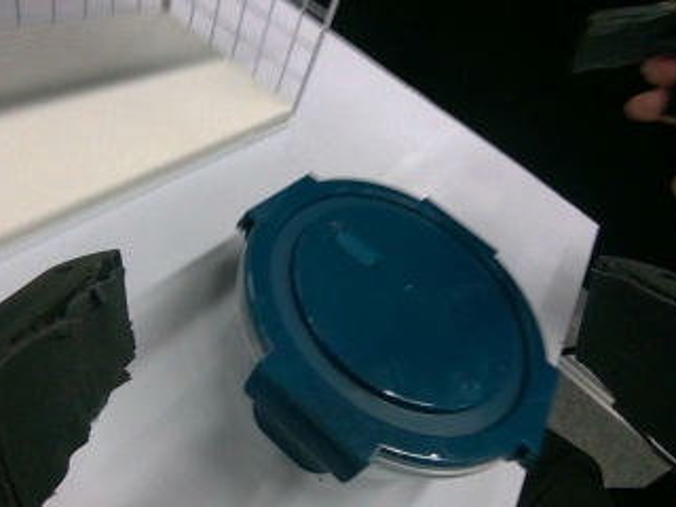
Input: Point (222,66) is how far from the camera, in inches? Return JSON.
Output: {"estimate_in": 14.6}
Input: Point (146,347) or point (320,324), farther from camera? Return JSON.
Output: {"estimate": "point (146,347)"}
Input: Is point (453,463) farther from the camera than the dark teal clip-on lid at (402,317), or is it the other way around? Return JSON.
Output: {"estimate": "dark teal clip-on lid at (402,317)"}
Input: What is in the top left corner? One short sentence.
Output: It is a white wire rack or basket with a pale, flat base.
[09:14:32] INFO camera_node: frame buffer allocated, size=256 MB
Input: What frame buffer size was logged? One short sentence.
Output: The logged frame buffer size was 256 MB.
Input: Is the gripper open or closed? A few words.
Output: The gripper is open.
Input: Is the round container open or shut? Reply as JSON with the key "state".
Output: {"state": "shut"}
